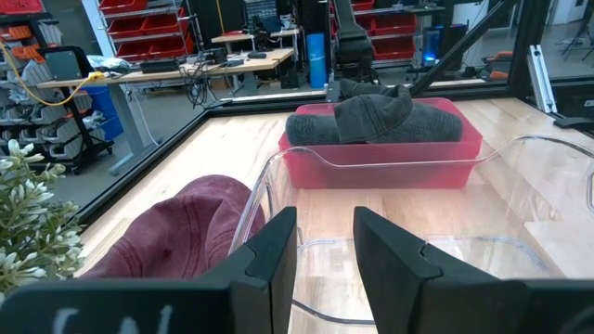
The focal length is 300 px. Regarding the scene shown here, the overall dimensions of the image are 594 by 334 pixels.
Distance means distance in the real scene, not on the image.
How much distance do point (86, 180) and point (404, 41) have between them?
358.1 centimetres

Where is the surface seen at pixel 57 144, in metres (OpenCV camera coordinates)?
(-1.992, -0.215, 2.442)

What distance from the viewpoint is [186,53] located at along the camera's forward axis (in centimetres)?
355.9

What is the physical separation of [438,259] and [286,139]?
37.8 cm

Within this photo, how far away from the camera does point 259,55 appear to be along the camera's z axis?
2.268m

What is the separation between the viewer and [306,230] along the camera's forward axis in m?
0.350

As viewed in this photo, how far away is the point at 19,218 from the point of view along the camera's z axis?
20.3cm

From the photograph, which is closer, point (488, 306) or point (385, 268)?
point (488, 306)

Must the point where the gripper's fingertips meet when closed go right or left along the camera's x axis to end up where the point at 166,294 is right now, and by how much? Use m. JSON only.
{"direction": "left", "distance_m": 0.025}

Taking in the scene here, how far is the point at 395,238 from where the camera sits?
0.250 feet

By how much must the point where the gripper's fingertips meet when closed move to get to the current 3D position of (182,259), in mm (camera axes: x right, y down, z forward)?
(-127, 70, 189)

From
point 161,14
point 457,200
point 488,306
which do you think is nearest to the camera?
point 488,306

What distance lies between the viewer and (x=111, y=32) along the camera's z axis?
11.488ft

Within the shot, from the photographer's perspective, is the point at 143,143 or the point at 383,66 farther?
the point at 383,66

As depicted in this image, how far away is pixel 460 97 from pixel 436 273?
0.762 metres

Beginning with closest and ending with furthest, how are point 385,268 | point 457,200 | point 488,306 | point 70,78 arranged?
point 488,306
point 385,268
point 457,200
point 70,78

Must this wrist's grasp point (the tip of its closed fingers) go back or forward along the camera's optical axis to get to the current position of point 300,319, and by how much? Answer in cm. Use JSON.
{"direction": "forward", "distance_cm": 13.6}

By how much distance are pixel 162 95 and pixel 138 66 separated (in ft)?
5.517

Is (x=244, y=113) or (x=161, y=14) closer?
(x=244, y=113)

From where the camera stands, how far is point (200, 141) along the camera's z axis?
2.070 ft

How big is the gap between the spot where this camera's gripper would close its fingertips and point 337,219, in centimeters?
25.8

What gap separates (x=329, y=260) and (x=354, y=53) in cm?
52.1

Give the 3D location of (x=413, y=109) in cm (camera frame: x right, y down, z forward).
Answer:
(15.7, -8.3, 41.3)

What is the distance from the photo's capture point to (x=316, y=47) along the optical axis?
11.232 feet

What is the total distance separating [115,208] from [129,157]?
252.8 cm

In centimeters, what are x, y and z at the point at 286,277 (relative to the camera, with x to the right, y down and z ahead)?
(-0.3, 2.8, 7.8)

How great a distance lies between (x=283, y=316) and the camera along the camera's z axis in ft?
0.250
